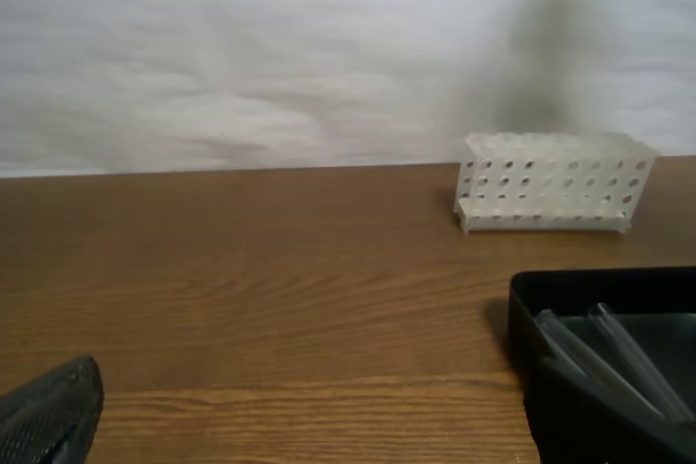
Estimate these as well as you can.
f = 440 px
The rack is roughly 104 millimetres across.
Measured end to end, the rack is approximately 188 millimetres.
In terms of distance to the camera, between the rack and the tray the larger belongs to the rack.
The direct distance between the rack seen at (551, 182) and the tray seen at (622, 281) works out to 142 millimetres.
